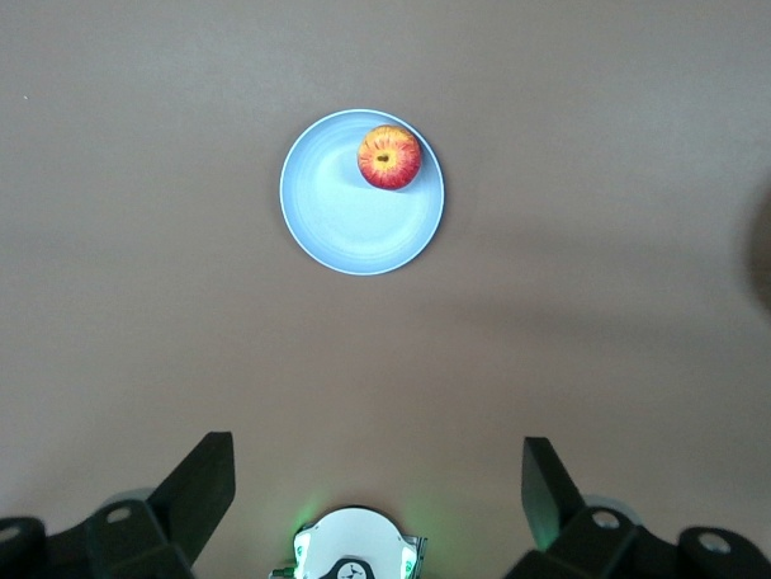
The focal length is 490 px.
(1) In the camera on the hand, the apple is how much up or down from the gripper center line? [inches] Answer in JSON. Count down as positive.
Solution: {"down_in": -6}
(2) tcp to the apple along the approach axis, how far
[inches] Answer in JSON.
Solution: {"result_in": 16}
